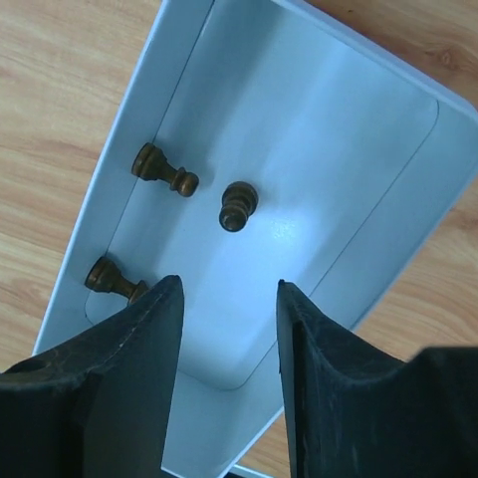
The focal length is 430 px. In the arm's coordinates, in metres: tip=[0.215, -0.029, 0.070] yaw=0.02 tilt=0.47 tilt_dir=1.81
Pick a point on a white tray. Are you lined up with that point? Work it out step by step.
White tray: pixel (424, 189)
Spot straight below the gripper: (246, 226)
Gap right in the picture ~ 0.067 m
Gap up in the picture ~ 0.031 m
Picture right, in the arm's axes = (cos(yaw), sin(yaw)) = (cos(0.02), sin(0.02)) = (1.000, 0.020)
Picture up, in the arm's axes = (-sin(yaw), cos(yaw)) = (-0.020, 1.000)
Move = gap right * picture right + gap up * picture up = 0.067 * (1.000, 0.020) + 0.031 * (-0.020, 1.000) = (0.066, 0.032) m
Goal = tip + move = (0.215, -0.029) + (0.066, 0.032) = (0.281, 0.003) m
Distance to move = sqrt(0.066**2 + 0.032**2) = 0.073 m
Lined up (within 0.02 m)? 0.073 >= 0.02, so no
